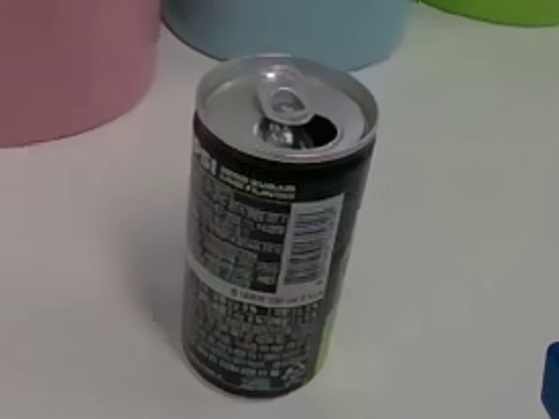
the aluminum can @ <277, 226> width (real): 4.9 centimetres
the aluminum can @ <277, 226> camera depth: 22.1 centimetres
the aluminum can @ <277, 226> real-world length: 11.2 centimetres
